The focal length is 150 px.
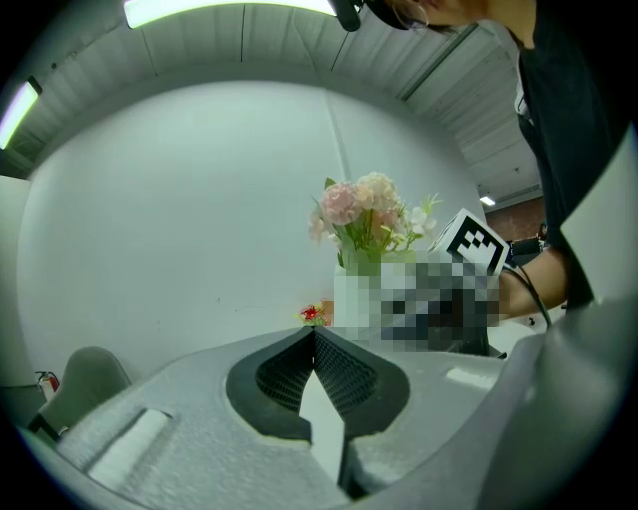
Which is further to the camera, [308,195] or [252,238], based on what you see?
[308,195]

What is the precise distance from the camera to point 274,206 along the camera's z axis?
1.696 ft

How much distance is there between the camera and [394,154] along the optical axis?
0.774 m

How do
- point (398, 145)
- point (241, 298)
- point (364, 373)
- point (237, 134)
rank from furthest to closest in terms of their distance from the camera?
point (398, 145) → point (237, 134) → point (241, 298) → point (364, 373)

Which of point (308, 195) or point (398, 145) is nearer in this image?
point (308, 195)

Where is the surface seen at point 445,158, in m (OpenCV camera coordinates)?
(1.229, -0.936, 1.057)

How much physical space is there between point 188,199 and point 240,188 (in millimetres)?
198

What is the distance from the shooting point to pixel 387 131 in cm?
80.4

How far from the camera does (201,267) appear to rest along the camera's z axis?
0.417 m

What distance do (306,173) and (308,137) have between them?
0.220 meters

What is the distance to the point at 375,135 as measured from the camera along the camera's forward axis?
752mm

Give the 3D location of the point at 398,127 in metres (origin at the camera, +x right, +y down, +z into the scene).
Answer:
(0.607, -0.973, 0.865)

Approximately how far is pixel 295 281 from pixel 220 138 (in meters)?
0.681

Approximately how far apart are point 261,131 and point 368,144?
0.568m

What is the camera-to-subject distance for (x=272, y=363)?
0.199 feet

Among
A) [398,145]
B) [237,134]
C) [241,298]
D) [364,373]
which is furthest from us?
[398,145]

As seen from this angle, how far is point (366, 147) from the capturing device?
705 millimetres

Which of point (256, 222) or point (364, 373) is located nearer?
point (364, 373)

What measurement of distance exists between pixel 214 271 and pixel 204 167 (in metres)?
0.407

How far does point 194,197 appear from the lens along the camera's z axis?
1.416 ft

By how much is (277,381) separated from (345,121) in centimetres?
106.3

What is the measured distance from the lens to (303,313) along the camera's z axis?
1.419 feet

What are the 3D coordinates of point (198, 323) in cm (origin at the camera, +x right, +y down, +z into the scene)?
(-39.0, 22.4, 38.9)
